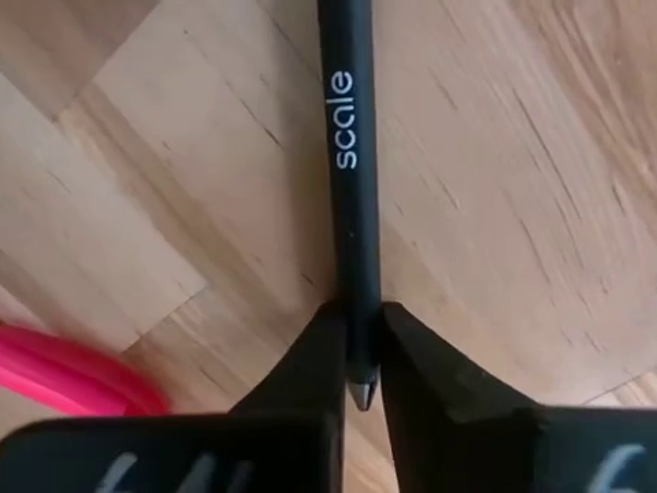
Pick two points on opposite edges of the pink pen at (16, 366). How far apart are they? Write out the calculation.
Actual size ≈ 1.5 cm
Opposite edges: (9, 388), (28, 331)
Size in pixels = √((28 - 9)² + (388 - 331)²) = 60 px
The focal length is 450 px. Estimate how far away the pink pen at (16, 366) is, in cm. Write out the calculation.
Distance from the camera = focal length × actual size / size in pixels = 450 × 1.5 / 60 = 11.2 cm
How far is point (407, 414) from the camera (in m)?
0.07
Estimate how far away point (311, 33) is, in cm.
8.7
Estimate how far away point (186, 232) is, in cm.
10.5
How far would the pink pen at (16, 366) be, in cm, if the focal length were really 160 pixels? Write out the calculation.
Distance from the camera = focal length × actual size / size in pixels = 160 × 1.5 / 60 = 4.0 cm
